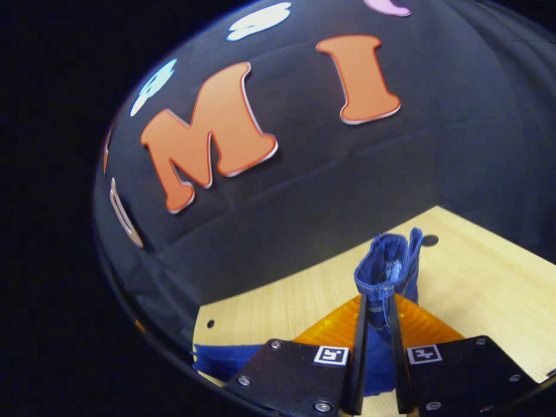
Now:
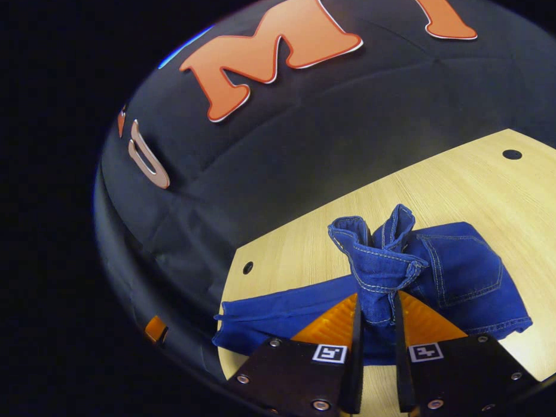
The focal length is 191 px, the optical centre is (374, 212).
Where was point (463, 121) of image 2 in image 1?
[388, 204]
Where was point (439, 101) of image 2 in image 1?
[361, 190]
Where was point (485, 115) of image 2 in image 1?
[412, 193]
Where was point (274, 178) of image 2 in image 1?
[225, 258]
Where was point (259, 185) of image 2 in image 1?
[215, 262]
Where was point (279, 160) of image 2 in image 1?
[228, 245]
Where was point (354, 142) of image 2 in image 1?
[287, 233]
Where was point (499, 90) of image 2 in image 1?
[428, 165]
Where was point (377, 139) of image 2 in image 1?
[306, 230]
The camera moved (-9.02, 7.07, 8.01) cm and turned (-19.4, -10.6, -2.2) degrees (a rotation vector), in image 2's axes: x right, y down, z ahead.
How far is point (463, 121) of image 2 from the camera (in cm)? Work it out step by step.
Same point in image 1: (388, 204)
Lens distortion: too large to triangulate
Estimated depth ≈ 40.6 cm
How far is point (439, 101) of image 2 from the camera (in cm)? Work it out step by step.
Same point in image 1: (361, 190)
Lens distortion: too large to triangulate
Estimated depth ≈ 35.5 cm
